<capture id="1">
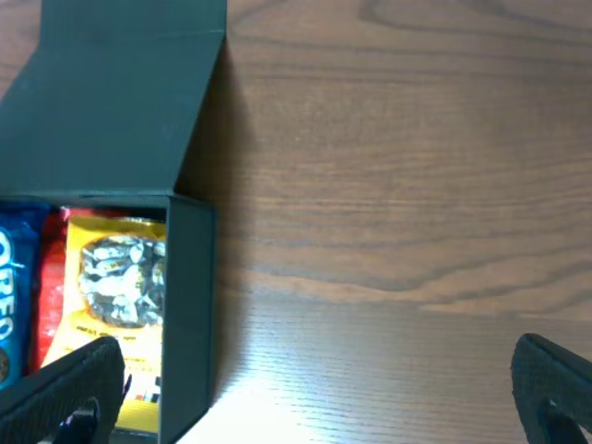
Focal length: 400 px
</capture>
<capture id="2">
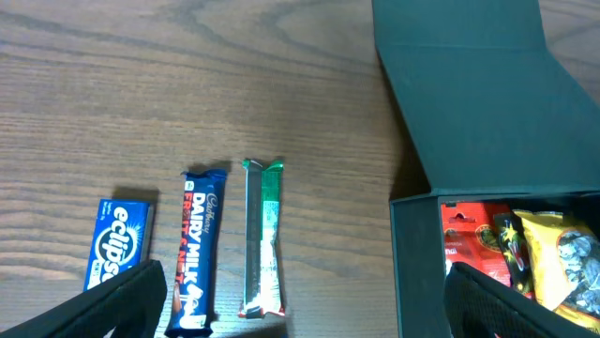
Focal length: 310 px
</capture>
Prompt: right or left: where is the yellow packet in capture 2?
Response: right

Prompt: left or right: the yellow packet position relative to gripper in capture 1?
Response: left

